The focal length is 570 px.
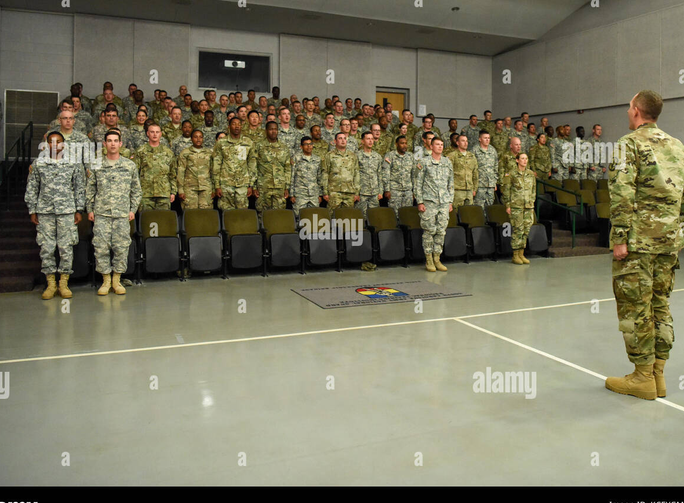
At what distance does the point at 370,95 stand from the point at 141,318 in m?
11.7

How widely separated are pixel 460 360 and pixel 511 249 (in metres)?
5.62

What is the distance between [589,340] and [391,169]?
510cm

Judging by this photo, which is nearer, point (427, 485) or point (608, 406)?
point (427, 485)

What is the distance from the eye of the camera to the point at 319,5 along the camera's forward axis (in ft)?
40.5

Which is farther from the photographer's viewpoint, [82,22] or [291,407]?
[82,22]

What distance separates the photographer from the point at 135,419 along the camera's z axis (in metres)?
2.72

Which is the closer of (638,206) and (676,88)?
(638,206)

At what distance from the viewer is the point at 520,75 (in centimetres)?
1580

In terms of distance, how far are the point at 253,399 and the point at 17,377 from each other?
59.4 inches

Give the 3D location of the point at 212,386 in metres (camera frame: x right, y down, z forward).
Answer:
(-0.73, 0.76, 3.22)

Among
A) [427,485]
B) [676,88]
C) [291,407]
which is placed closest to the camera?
[427,485]

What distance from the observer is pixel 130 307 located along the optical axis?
17.6 feet

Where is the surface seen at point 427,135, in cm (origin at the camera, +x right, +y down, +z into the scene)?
(127, -173, 855)

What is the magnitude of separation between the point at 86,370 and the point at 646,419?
10.3ft

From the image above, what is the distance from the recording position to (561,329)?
15.0ft

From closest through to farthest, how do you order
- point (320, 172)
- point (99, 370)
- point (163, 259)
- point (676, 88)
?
point (99, 370), point (163, 259), point (320, 172), point (676, 88)

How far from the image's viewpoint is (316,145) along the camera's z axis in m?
8.68

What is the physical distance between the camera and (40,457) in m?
2.32

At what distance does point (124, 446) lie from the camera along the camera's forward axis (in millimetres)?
2423

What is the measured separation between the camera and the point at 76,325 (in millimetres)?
4683

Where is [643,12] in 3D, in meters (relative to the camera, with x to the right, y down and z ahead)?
(6.39, -5.06, 12.33)

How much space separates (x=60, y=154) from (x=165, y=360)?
3198 mm
